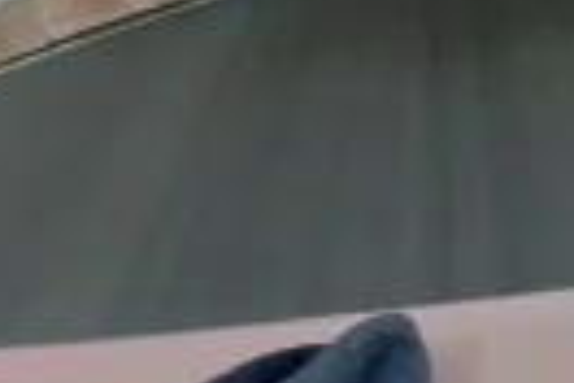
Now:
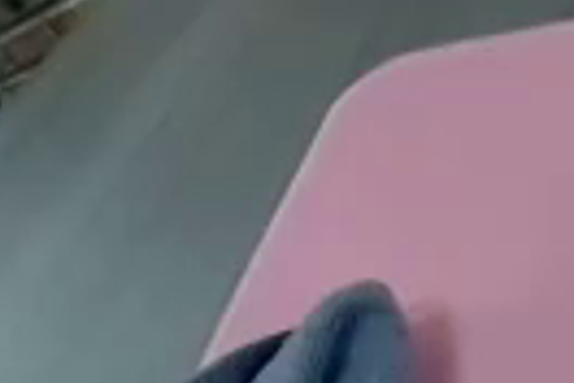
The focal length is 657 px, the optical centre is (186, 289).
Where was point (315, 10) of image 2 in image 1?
out of view
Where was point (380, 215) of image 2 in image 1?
out of view
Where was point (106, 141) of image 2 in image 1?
out of view
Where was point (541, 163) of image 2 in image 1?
out of view
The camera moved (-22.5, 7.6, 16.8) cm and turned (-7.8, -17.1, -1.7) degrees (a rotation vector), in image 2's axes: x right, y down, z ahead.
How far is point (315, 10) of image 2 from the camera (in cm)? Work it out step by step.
Match in image 1: out of view, so can't triangulate
Depth: about 30.5 cm
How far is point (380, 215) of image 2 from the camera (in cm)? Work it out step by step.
Match in image 1: out of view, so can't triangulate
Depth: about 18.2 cm
